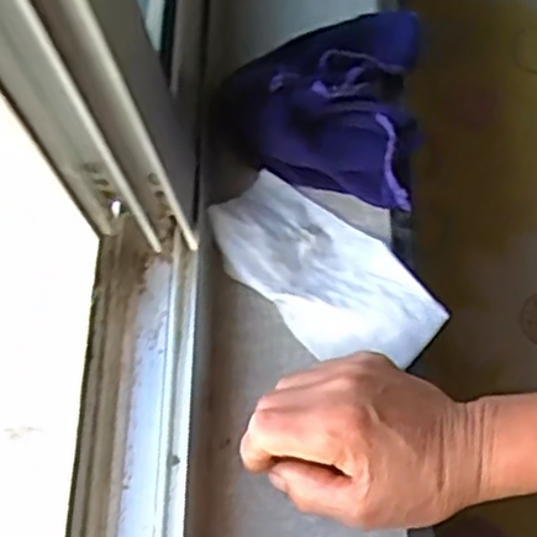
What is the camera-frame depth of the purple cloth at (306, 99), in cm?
49.2
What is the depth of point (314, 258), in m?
0.45
